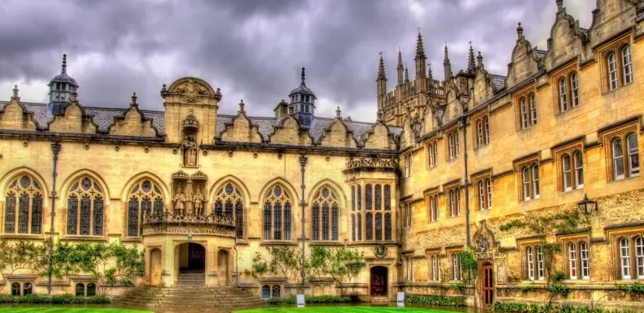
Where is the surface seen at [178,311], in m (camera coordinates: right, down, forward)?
(-6.06, 6.54, 29.52)

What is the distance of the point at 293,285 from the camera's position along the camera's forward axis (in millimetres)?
40958

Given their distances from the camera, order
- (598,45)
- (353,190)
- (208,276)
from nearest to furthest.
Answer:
(598,45), (208,276), (353,190)

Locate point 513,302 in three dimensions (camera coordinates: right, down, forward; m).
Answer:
(8.20, 6.23, 30.22)

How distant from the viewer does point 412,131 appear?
42.2m

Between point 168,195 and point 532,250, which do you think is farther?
point 168,195

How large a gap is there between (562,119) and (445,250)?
11.2 m

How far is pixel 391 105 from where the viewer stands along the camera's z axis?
7938 cm

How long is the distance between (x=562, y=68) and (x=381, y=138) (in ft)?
57.6

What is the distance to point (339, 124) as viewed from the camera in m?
44.0

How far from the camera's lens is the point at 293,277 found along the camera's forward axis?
41177mm

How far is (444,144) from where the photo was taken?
37.9 meters

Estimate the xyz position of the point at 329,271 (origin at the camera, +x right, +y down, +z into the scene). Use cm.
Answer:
(46, 679, 4166)

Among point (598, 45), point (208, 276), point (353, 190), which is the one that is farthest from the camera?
point (353, 190)

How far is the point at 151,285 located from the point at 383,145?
55.1ft

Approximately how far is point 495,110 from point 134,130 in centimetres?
2041

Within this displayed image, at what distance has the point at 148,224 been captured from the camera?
3700cm

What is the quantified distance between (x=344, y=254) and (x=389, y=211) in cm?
374

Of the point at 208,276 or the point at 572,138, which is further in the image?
the point at 208,276

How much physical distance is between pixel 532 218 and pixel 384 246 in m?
13.7

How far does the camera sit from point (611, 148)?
2534 cm

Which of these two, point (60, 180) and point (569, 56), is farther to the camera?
point (60, 180)

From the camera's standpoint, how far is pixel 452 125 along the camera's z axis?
37.0 meters
